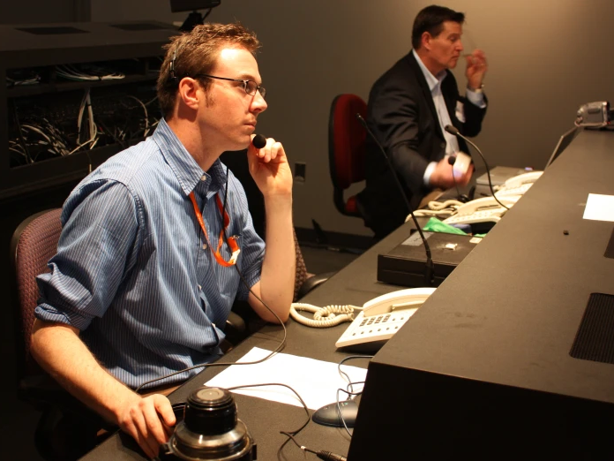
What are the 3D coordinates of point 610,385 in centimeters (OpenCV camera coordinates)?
(31, 16, 74)

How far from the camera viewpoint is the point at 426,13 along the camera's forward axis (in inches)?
139

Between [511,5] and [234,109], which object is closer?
[234,109]

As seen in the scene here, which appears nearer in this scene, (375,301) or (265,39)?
(375,301)

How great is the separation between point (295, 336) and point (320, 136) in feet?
10.9

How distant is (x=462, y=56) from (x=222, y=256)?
303 cm

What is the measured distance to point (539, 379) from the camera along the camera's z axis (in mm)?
754

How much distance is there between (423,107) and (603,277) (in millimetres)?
2397

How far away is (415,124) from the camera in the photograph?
3312 mm

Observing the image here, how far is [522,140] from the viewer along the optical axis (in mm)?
4348

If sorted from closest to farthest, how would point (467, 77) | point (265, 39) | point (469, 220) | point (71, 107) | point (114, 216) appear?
point (114, 216) < point (469, 220) < point (71, 107) < point (467, 77) < point (265, 39)

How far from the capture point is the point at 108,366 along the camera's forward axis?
148 cm

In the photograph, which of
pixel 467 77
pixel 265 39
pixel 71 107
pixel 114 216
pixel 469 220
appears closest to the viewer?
pixel 114 216

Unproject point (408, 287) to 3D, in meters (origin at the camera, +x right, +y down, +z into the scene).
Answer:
(0.27, 0.15, 1.90)

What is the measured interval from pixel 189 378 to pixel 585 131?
94.2 inches

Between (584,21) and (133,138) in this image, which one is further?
(584,21)

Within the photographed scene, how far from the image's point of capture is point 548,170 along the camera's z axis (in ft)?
6.96

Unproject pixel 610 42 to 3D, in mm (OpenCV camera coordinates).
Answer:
(1720, -1064, 4095)

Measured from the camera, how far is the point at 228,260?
1.66 m

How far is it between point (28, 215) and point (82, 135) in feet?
1.58

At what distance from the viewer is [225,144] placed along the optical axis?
62.9 inches

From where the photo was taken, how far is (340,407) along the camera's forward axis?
117 centimetres

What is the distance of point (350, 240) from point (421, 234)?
2990 millimetres
